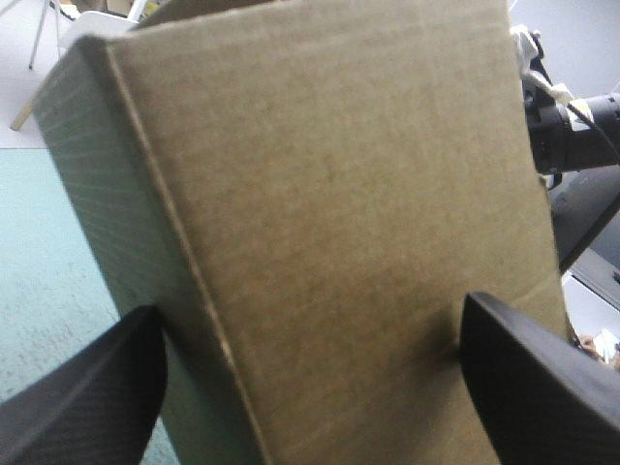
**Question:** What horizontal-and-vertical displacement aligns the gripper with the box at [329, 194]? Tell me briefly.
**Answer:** 0.1in to the right and 1.6in up should do it.

